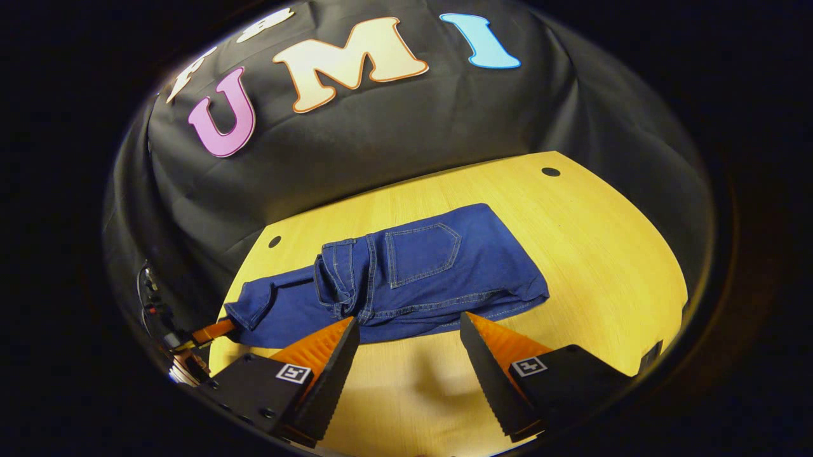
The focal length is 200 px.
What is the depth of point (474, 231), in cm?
33.3
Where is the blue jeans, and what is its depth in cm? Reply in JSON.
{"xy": [444, 265], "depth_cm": 30.0}
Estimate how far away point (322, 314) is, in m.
0.283
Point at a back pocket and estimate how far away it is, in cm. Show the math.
Pixel: (422, 248)
Edge pixels: (387, 261), (458, 248)
Size in the image = √((458 − 387)² + (261 − 248)²) = 72 px
True size ≈ 12.0 cm
Distance = focal length × true size ÷ size in the image = 200 × 12.0 ÷ 72 = 33.3 cm
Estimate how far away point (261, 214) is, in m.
0.607
